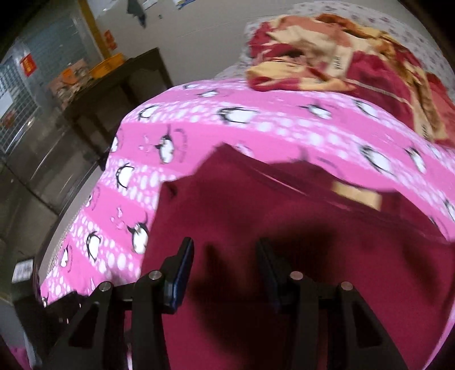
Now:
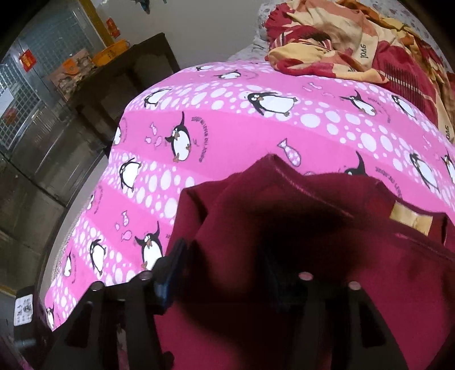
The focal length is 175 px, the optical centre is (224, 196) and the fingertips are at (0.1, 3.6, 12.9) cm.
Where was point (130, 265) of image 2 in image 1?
[122, 249]
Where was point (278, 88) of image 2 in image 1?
[246, 103]
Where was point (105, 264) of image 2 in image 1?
[100, 251]
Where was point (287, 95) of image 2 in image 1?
[251, 108]
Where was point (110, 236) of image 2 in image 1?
[105, 227]
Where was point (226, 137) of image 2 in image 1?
[199, 143]
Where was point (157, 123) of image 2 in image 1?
[148, 134]
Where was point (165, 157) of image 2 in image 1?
[154, 161]
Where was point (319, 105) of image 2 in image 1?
[276, 114]
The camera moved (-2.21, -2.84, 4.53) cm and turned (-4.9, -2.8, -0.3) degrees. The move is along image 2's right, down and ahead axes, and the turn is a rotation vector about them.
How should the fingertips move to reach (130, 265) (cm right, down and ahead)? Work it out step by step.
Match in image 1: (122, 249)
Lens distortion: noticeable, but triangulation still works here
Without the rotation = (122, 249) rotated by (4.9, 2.8, 0.3) degrees = (135, 231)
Parallax in y = 231 - 265 = -34 px
Pixels from centre = 231 - 196 = 35 px
Depth = (focal length · move down - pixels from centre · move ahead) / parallax = (175 · (-2.84) - 35 · 4.53) / (-34) = (-497 - 158.55) / (-34) = -655.55 / (-34) = 19.3 cm
Right of the camera ≈ -12.3 cm
Down from the camera ≈ 9.1 cm
Offset = (right, down, depth) - fingertips = (-12.3, 9.1, 19.3) - (0.1, 3.6, 12.9) = (-12.4, 5.5, 6.4) cm
If I closed now, would that point be between the fingertips? no
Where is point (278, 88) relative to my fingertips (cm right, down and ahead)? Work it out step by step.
Match in image 1: (246, 103)
Lens distortion: too large to triangulate
Depth by eye ≈ 17.8 cm
Right of the camera ≈ 6.7 cm
Down from the camera ≈ -13.3 cm
Offset = (right, down, depth) - fingertips = (6.7, -13.3, 17.8) - (0.1, 3.6, 12.9) = (6.6, -16.9, 4.9) cm
If I closed now, would that point be between the fingertips? no
